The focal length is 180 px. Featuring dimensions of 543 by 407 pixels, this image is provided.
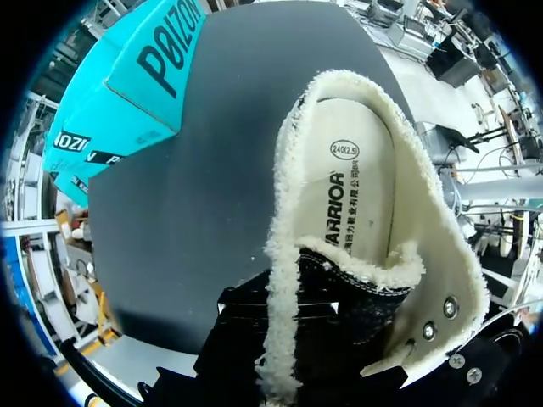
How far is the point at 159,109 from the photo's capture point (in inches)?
6.70

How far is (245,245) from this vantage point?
0.722 ft

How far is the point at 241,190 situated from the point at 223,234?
0.061 m

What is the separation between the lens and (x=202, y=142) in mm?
222

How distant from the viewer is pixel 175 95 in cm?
19.8

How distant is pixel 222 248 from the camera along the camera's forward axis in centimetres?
22.1

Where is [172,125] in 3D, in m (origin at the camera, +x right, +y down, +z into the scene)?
(-0.148, -0.120, 0.205)

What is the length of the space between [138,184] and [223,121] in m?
0.168

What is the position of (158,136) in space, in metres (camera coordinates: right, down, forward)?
(-0.176, -0.107, 0.209)

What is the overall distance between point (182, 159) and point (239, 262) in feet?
0.531

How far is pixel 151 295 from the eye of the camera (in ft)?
0.730

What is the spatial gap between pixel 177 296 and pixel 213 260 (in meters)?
0.094

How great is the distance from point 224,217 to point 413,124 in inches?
13.48

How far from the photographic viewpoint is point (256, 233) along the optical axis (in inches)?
8.65

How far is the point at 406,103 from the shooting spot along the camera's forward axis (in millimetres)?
217

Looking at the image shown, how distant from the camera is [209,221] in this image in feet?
0.725

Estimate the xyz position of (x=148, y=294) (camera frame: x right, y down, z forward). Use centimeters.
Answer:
(-21.9, 14.7, 22.3)

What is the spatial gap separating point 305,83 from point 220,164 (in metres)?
0.175
